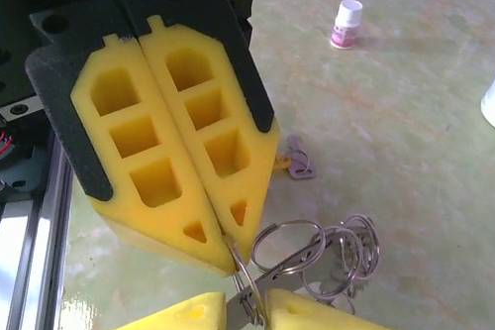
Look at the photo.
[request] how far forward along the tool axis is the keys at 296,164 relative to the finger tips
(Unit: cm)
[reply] 24.2 centimetres
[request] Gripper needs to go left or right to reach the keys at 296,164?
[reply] right
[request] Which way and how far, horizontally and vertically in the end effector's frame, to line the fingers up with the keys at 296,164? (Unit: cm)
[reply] right by 5.0 centimetres and down by 7.7 centimetres
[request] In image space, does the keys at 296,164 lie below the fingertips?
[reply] no
